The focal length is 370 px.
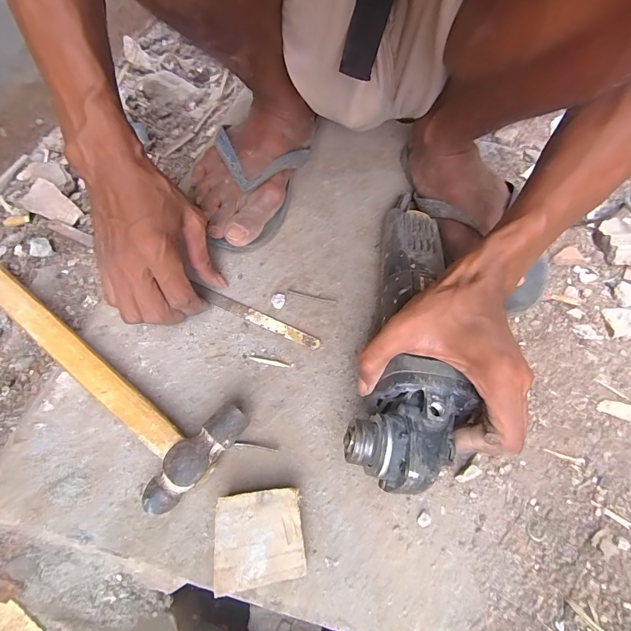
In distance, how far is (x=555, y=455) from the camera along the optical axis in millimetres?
310

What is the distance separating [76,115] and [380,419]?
0.32 meters

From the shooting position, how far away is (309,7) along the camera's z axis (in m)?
0.25

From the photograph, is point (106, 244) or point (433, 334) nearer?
point (433, 334)

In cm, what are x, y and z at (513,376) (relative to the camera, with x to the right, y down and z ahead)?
(12.0, 3.7, 22.6)

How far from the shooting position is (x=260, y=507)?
0.856 ft

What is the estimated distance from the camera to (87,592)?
0.25 m

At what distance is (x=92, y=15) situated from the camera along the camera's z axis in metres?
0.28

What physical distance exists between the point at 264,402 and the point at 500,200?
326mm

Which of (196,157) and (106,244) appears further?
(196,157)

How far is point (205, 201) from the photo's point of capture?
1.274 feet

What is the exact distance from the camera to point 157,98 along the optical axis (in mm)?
520

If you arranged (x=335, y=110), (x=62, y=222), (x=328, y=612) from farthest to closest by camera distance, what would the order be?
(x=62, y=222) → (x=335, y=110) → (x=328, y=612)

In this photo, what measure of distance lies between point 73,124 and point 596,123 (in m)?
0.38

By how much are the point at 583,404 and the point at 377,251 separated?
0.24 m

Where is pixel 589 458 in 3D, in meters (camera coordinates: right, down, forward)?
(0.230, 0.120, 0.312)

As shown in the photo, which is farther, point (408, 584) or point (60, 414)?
point (60, 414)

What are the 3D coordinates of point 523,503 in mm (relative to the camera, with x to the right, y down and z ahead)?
(163, 148, 292)

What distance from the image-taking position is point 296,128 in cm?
40.7

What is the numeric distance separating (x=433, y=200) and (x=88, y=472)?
0.40 metres

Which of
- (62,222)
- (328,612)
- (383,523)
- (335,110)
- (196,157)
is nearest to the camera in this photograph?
(328,612)

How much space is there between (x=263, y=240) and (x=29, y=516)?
29.7 cm

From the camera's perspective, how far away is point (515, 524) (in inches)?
11.22
